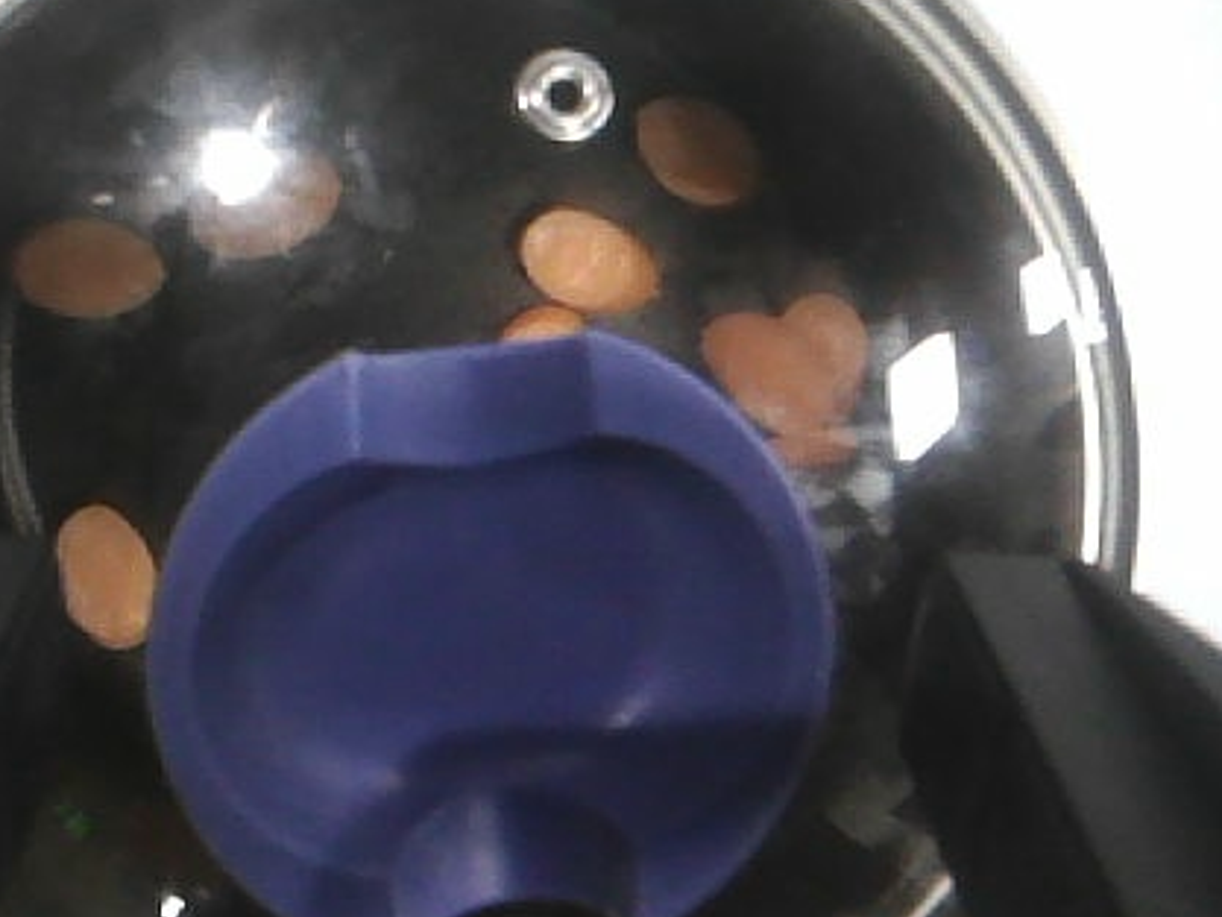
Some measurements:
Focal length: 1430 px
How wide does the hand have to open to take the blue knob? Reply in plain English.
Answer:
Approximately 6.1 cm.
How far back from the lens is the blue knob? Reply in plain English.
Answer:
Around 13.2 cm.
